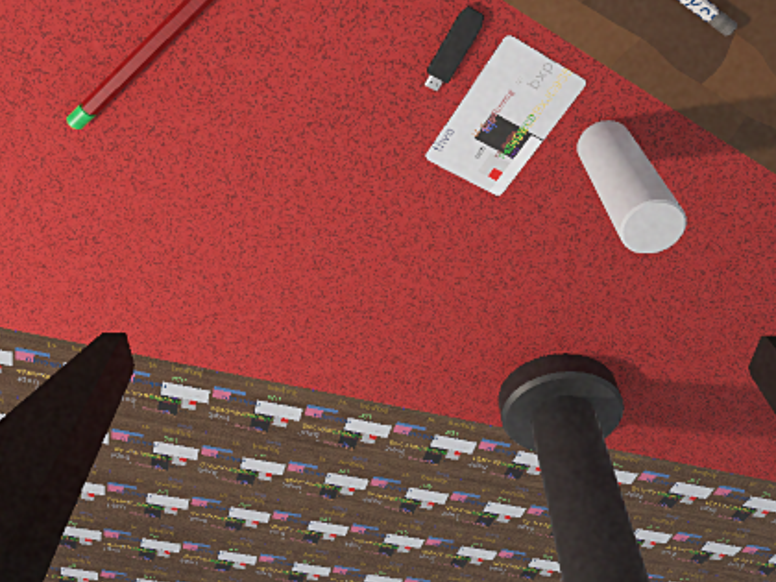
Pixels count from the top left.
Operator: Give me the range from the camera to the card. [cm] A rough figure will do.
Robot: 36 centimeters.
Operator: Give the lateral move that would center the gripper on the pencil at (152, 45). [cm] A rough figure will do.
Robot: Left: 13 centimeters.
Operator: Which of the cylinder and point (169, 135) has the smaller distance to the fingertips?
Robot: The cylinder.
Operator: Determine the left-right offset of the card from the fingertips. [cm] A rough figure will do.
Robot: Right: 6 centimeters.
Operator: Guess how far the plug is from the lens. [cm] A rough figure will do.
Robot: 34 centimeters.
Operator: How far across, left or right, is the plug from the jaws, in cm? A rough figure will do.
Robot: Right: 3 centimeters.
